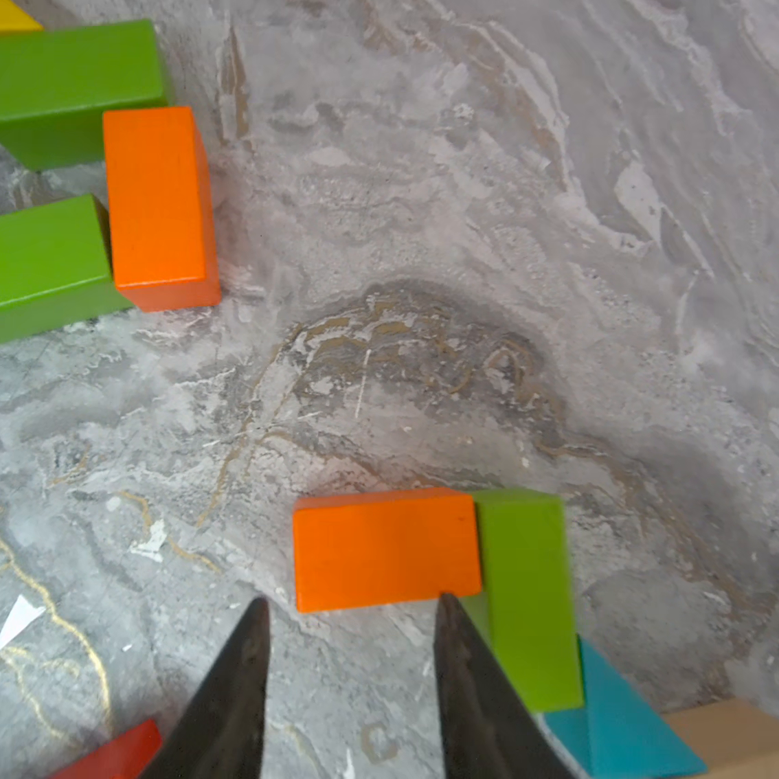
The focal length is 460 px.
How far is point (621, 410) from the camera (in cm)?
19.6
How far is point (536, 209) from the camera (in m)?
0.205
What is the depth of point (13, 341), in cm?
17.2
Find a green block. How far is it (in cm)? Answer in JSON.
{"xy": [1, 279], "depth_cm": 14.6}
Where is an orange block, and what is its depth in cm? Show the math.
Location: (381, 548)
Edges: (294, 556), (478, 540)
Apparent span = √((478 − 294)² + (556 − 540)²) = 185 px
Physical span ≈ 6.0 cm
Distance = focal length × physical span / apparent span = 460 × 6.0 / 185 = 14.9 cm
